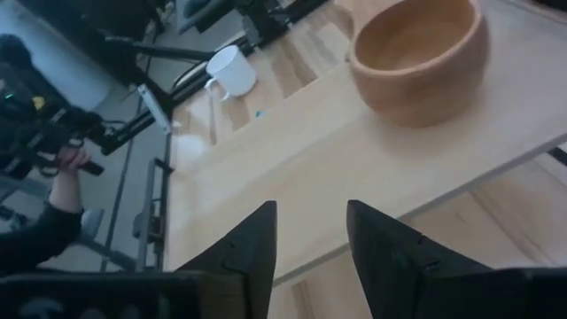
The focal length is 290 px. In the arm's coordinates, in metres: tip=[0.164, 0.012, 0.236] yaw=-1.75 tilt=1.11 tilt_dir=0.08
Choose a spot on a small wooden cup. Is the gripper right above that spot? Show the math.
Small wooden cup: at (418, 54)
Spot straight below the gripper: (380, 284)
Gap right in the image ≈ 0.075 m
Gap up in the image ≈ 0.163 m
Image right, in the arm's axes = (cos(yaw), sin(yaw)) = (cos(-1.75), sin(-1.75)) = (-0.178, -0.984)
Image up, in the arm's axes = (-sin(yaw), cos(yaw)) = (0.984, -0.178)
Move = gap right × image right + gap up × image up = 0.075 × (-0.178, -0.984) + 0.163 × (0.984, -0.178) = (0.147, -0.103) m
Target = tip + move = (0.164, 0.012) + (0.147, -0.103) = (0.311, -0.091) m
Distance to move = √(0.147² + (-0.103)²) = 0.179 m
Lined up (within 0.02 m)? 0.179 ≥ 0.02, so no
